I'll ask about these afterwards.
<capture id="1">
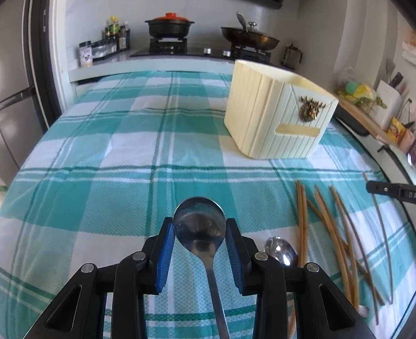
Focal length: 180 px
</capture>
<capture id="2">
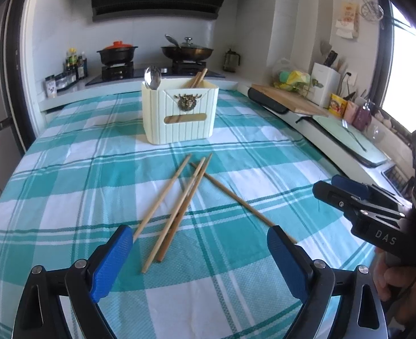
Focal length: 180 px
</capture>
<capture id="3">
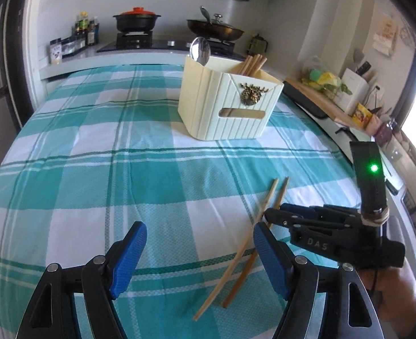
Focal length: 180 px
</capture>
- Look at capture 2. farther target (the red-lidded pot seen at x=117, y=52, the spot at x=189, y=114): red-lidded pot seen at x=117, y=52
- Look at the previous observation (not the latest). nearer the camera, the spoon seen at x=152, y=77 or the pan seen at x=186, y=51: spoon
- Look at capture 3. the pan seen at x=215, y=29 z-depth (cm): 66.0
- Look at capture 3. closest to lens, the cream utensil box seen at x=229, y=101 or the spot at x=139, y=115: cream utensil box seen at x=229, y=101
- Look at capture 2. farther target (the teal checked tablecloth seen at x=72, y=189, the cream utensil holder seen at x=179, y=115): cream utensil holder
